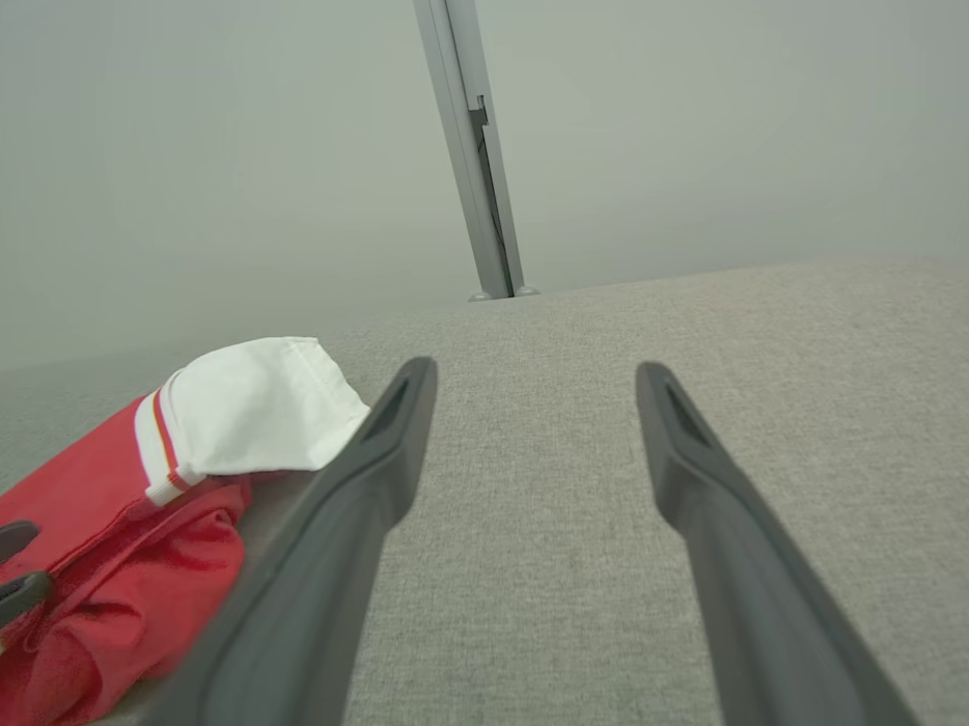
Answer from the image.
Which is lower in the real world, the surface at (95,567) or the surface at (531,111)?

It's the surface at (95,567).

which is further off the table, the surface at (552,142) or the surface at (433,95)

It's the surface at (433,95).

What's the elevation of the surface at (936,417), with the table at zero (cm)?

It's 0.0 cm up.

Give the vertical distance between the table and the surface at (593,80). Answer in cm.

It's 13.1 cm up.

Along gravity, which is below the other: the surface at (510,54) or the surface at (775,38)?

It's the surface at (775,38).

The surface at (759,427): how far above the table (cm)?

Its height is 0.0 cm.

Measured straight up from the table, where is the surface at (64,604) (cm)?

It's 3.8 cm up.

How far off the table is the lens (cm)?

The camera is at 17.0 cm.

